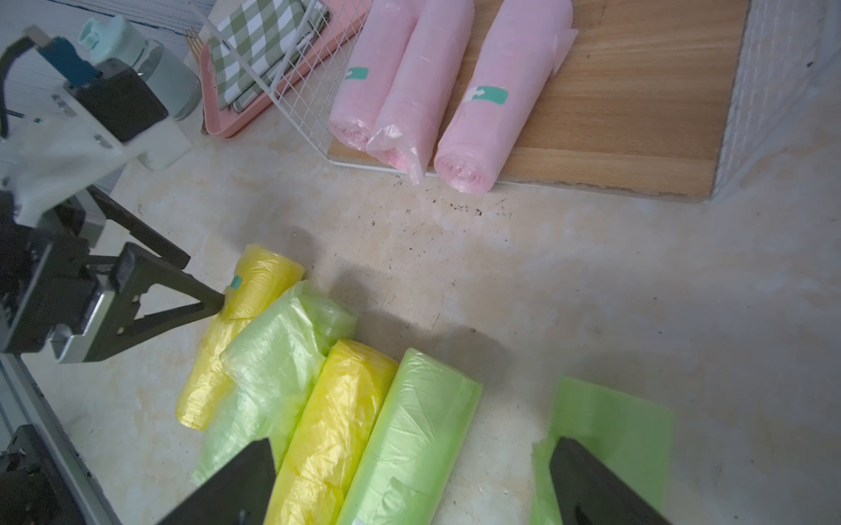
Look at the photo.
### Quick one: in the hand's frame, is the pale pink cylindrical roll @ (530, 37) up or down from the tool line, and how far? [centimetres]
up 13.2 centimetres

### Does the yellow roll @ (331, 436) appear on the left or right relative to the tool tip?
left

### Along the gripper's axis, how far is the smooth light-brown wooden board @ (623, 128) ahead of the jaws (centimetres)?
~15.0 centimetres

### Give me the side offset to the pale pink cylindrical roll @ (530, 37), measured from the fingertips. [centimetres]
right 7.1 centimetres

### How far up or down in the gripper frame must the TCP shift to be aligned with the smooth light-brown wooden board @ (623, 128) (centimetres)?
up 8.4 centimetres

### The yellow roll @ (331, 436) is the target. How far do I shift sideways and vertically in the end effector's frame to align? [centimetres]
left 4.9 centimetres; down 6.5 centimetres

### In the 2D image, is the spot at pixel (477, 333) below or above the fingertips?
above

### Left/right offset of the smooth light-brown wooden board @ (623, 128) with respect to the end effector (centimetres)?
right 13.3 centimetres

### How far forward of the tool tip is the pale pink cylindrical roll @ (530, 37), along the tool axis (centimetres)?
~16.8 centimetres

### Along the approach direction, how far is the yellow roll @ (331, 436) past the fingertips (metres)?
~0.052 metres

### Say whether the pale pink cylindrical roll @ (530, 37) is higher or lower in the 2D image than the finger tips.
higher

